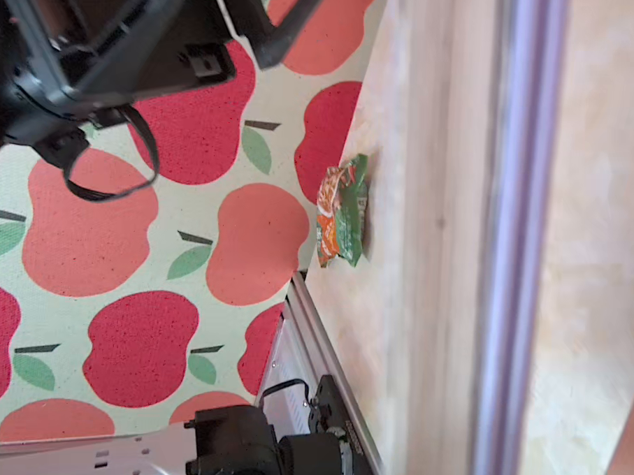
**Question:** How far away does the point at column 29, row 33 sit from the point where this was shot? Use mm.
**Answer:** 220 mm

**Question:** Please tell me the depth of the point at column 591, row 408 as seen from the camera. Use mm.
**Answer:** 233 mm

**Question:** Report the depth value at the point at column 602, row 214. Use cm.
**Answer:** 24.2 cm

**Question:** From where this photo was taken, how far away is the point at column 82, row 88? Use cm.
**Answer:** 21.9 cm

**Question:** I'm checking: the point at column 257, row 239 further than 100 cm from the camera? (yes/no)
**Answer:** no

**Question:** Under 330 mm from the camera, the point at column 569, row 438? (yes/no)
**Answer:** yes

